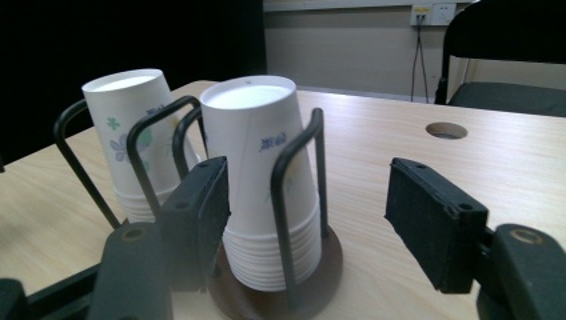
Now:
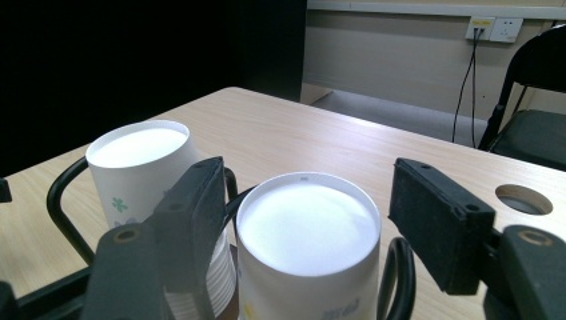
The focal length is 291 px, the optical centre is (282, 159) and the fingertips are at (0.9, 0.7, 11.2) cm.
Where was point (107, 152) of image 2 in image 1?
[100, 88]
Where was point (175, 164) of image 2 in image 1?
[154, 90]
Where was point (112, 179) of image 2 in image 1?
[106, 101]
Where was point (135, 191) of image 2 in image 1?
[124, 110]
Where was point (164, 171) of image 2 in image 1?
[146, 94]
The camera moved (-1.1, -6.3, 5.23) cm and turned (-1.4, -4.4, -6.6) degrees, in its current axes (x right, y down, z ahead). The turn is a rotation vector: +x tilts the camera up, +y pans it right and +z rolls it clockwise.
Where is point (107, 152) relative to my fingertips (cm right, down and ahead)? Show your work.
Match in image 1: (100, 88)
Lens distortion: small
Without the rotation = (100, 88) rotated by (1.4, 4.4, 6.6) degrees = (138, 65)
Parallax in y = 65 - 152 = -87 px
Pixels from centre = 65 - 159 = -94 px
Depth = (focal length * move down - pixels from centre * move ahead) / parallax = (291 * (-6.3) - (-94) * 5.23) / (-87) = (-1833.3 - (-491.62)) / (-87) = -1341.68 / (-87) = 15.4 cm
Right of the camera = (x - centre x) * depth / focal length = (107 - 282) * 15.4 / 291 = -9.3 cm
Down from the camera = (y - centre y) * depth / focal length = (152 - 159) * 15.4 / 291 = -0.4 cm
From the fingertips = (right, down, depth) - fingertips = (-9.3, -0.4, 15.4) - (0.9, 0.7, 11.2) = (-10.2, -1.1, 4.2) cm
If I closed now, would that point be between the fingertips? no
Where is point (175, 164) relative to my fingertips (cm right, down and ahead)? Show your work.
Match in image 1: (154, 90)
Lens distortion: small
Without the rotation = (154, 90) rotated by (1.4, 4.4, 6.6) degrees = (188, 72)
Parallax in y = 72 - 164 = -92 px
Pixels from centre = 72 - 159 = -87 px
Depth = (focal length * move down - pixels from centre * move ahead) / parallax = (291 * (-6.3) - (-87) * 5.23) / (-92) = (-1833.3 - (-455.01)) / (-92) = -1378.29 / (-92) = 15.0 cm
Right of the camera = (x - centre x) * depth / focal length = (175 - 282) * 15.0 / 291 = -5.5 cm
Down from the camera = (y - centre y) * depth / focal length = (164 - 159) * 15.0 / 291 = 0.3 cm
From the fingertips = (right, down, depth) - fingertips = (-5.5, 0.3, 15.0) - (0.9, 0.7, 11.2) = (-6.4, -0.4, 3.8) cm
If I closed now, would that point be between the fingertips? no
